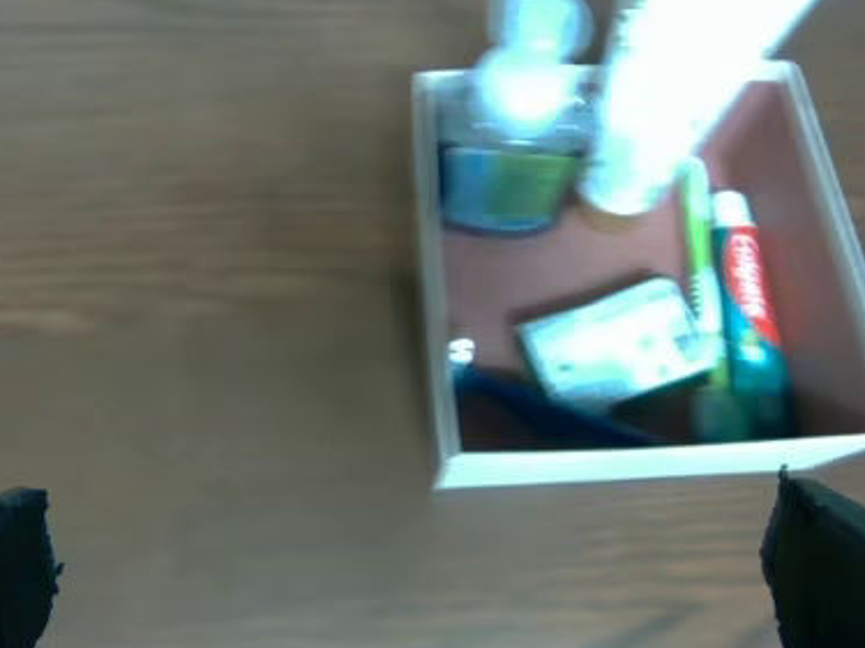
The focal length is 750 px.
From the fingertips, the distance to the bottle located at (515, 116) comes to 26 centimetres.
